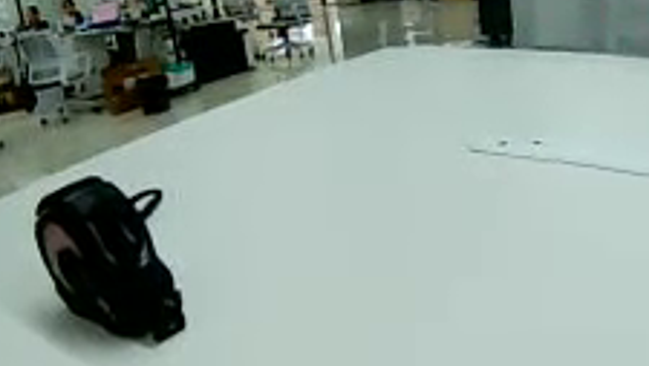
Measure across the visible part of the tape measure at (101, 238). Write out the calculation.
Actual size ≈ 9.5 cm
Endpoints: (89, 176), (121, 334)
Size in the image = sqrt((121 - 89)^2 + (334 - 176)^2) = 161 px
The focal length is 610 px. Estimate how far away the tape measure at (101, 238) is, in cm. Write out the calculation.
Depth = focal length * actual size / size in the image = 610 * 9.5 / 161 = 36.0 cm
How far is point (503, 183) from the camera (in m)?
0.46
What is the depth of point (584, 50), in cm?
98.0
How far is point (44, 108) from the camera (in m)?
4.98
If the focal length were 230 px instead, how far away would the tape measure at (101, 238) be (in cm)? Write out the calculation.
Depth = focal length * actual size / size in the image = 230 * 9.5 / 161 = 13.6 cm
